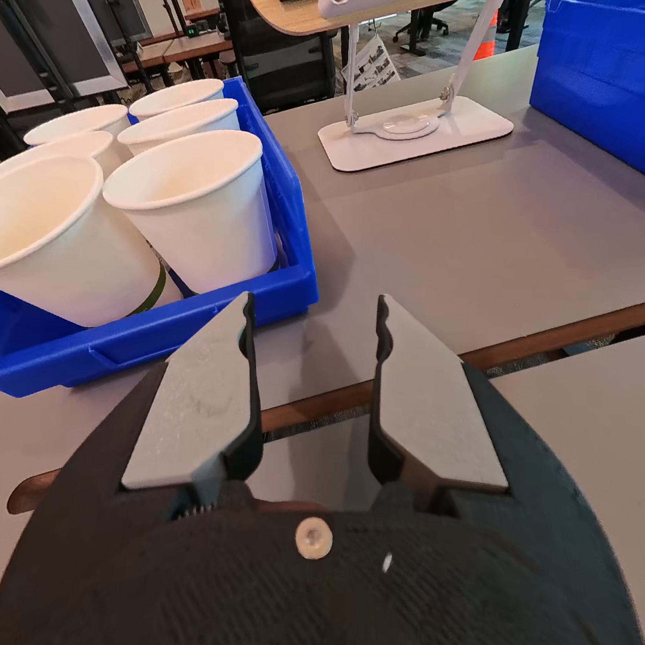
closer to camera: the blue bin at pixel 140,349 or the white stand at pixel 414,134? the blue bin
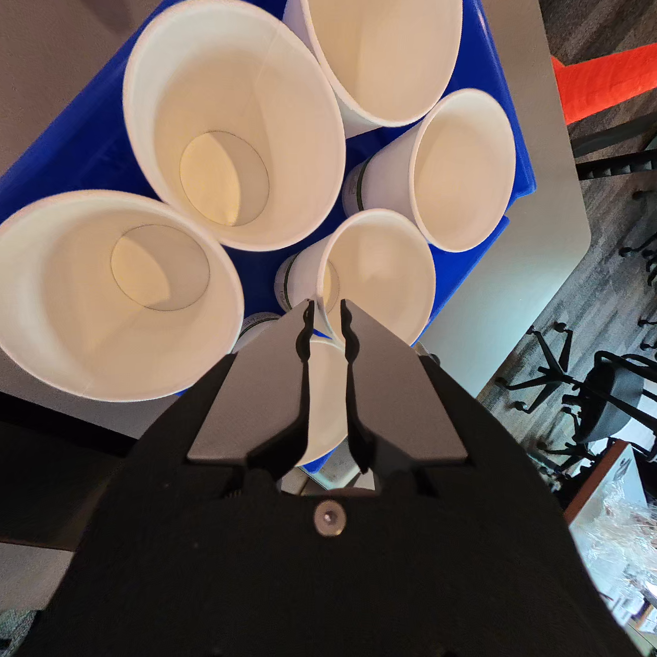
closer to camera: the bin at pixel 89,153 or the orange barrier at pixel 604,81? the bin
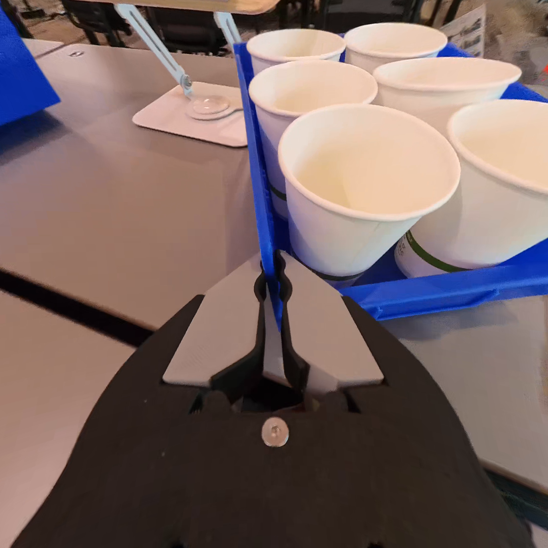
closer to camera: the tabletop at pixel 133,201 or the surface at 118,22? the tabletop at pixel 133,201
